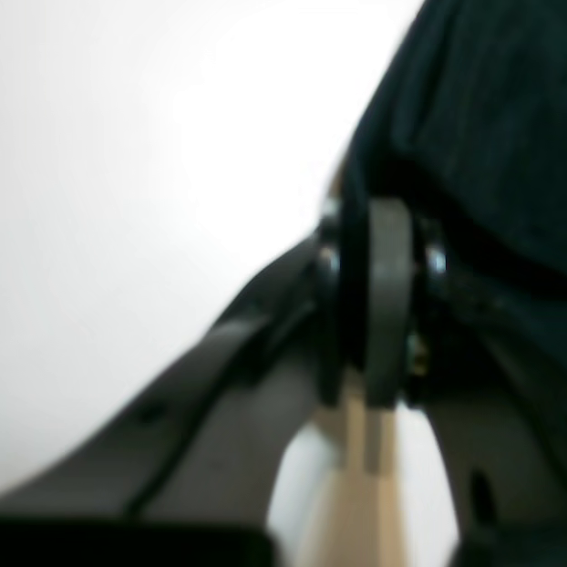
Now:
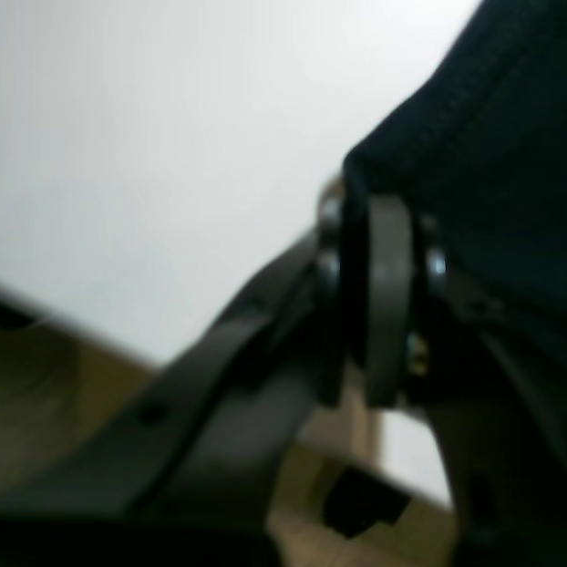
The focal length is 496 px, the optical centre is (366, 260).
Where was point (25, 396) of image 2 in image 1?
out of view
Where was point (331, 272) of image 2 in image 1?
on the gripper
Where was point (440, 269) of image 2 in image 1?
on the gripper
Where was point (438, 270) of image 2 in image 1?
on the gripper
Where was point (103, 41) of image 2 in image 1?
out of view
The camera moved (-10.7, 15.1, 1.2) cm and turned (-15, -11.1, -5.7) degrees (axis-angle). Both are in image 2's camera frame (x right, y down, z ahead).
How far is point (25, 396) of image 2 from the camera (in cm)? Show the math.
Match in image 1: out of view, so can't triangulate
Depth by eye ≈ 86.4 cm
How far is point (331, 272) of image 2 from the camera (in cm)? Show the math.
Match in image 1: it moves with the camera, so can't triangulate
Depth by eye ≈ 9.6 cm
